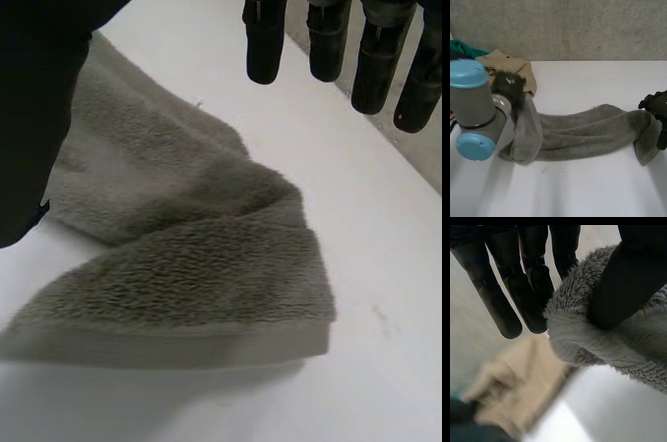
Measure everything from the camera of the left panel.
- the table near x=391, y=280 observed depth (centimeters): 39.5
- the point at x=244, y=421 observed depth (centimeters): 23.0
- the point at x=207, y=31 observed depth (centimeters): 52.7
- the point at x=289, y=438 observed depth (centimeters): 23.8
